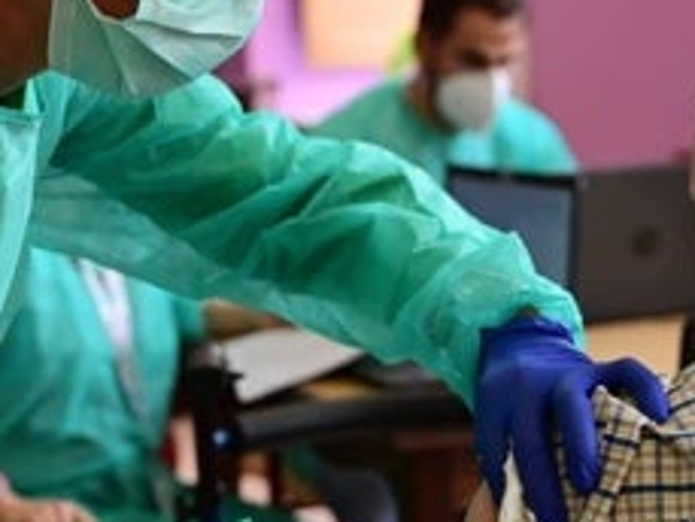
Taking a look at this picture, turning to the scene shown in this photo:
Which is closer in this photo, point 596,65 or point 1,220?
point 1,220

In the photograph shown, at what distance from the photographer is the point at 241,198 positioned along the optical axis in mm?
1412

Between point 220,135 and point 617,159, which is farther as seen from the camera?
point 617,159

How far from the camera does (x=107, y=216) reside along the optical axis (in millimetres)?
1470

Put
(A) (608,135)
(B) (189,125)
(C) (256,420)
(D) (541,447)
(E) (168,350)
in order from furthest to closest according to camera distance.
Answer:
(A) (608,135) → (E) (168,350) → (C) (256,420) → (B) (189,125) → (D) (541,447)

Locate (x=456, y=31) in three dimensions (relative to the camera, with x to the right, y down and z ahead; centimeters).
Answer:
(19, -40, 340)

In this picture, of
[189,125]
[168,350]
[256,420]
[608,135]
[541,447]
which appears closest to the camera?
[541,447]

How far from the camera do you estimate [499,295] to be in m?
1.29

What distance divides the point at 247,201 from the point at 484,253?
19 cm

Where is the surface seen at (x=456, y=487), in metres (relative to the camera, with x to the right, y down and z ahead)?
(0.14, 0.30, 2.56)

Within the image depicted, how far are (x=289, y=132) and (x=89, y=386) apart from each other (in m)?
1.25

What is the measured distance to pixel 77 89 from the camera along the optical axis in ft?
4.39

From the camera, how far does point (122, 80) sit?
1.22 metres

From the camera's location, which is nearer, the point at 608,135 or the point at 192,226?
the point at 192,226

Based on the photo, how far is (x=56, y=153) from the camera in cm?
140

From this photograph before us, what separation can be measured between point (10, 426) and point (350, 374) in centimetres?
48

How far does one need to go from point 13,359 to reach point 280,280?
1214 mm

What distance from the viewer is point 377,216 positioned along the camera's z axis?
137 cm

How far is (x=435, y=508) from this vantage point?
2.56m

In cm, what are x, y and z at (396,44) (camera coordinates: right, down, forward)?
(16, -71, 634)

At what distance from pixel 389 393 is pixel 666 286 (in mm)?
594

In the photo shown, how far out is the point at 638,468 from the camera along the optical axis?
102 cm

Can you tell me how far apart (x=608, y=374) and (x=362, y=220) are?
335 millimetres
